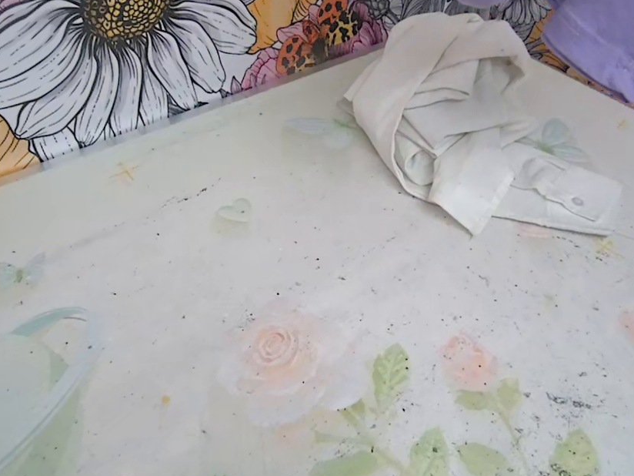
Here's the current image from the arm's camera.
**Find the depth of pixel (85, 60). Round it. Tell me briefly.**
Its depth is about 0.57 m.

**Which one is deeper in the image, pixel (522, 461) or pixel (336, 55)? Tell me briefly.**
The farther one is pixel (336, 55).

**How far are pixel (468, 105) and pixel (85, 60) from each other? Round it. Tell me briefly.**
Just about 0.41 m.

